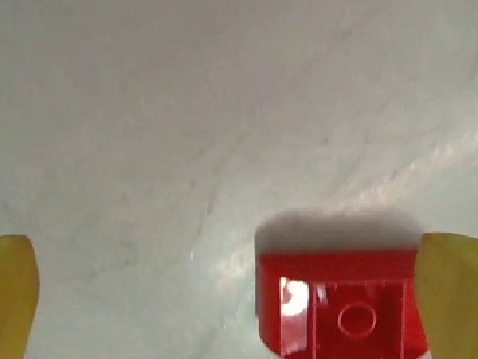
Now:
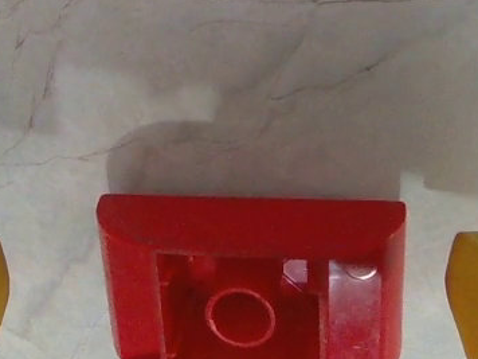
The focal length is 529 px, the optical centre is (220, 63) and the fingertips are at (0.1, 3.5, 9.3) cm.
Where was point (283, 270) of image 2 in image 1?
[381, 289]
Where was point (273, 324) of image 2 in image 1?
[375, 322]
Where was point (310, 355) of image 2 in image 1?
[396, 337]
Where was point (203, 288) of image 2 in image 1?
[334, 306]
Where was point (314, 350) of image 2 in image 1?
[399, 334]
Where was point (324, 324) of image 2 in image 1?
[404, 318]
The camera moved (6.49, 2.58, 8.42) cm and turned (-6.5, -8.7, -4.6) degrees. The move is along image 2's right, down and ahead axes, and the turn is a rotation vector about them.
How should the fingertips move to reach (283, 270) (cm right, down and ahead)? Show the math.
In image 1: (381, 289)
Lens distortion: small
Without the rotation = (381, 289) rotated by (6.5, 8.7, 4.6) degrees = (447, 247)
Parallax in x = 447 - 283 = 164 px
Pixels from centre = 447 - 220 = 227 px
Depth = (focal length · move right - pixels from centre · move ahead) / parallax = (529 · 6.49 - 227 · 8.42) / 164 = (3433.21 - 1911.34) / 164 = 1521.87 / 164 = 9.3 cm
Right of the camera = (x - centre x) · depth / focal length = (283 - 220) · 9.3 / 529 = 1.1 cm
Down from the camera = (y - centre y) · depth / focal length = (270 - 63) · 9.3 / 529 = 3.6 cm
From the fingertips = (right, down, depth) - fingertips = (1.1, 3.6, 9.3) - (0.1, 3.5, 9.3) = (1.0, 0.1, 0.0) cm
Between the fingers? yes
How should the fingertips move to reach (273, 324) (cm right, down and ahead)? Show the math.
In image 1: (375, 322)
Lens distortion: small
Without the rotation = (375, 322) rotated by (6.5, 8.7, 4.6) degrees = (437, 277)
Parallax in x = 437 - 273 = 164 px
Pixels from centre = 437 - 220 = 217 px
Depth = (focal length · move right - pixels from centre · move ahead) / parallax = (529 · 6.49 - 217 · 8.42) / 164 = (3433.21 - 1827.14) / 164 = 1606.07 / 164 = 9.8 cm
Right of the camera = (x - centre x) · depth / focal length = (273 - 220) · 9.8 / 529 = 1.0 cm
Down from the camera = (y - centre y) · depth / focal length = (324 - 63) · 9.8 / 529 = 4.8 cm
From the fingertips = (right, down, depth) - fingertips = (1.0, 4.8, 9.8) - (0.1, 3.5, 9.3) = (0.9, 1.3, 0.5) cm
Between the fingers? maybe
